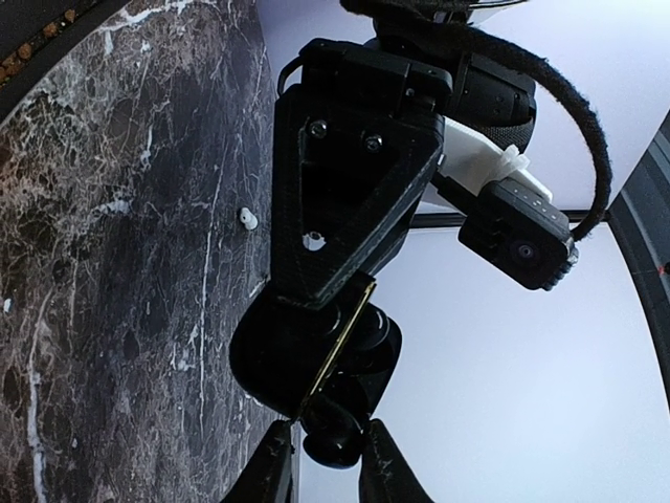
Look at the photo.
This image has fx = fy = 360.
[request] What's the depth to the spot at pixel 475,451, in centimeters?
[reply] 62
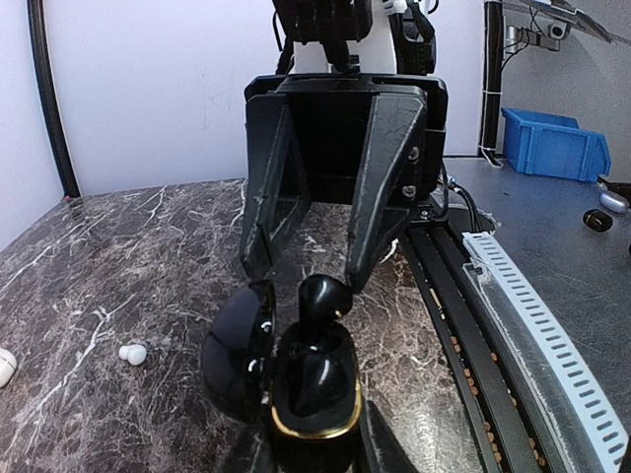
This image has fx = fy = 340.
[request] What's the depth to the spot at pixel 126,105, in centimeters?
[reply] 64
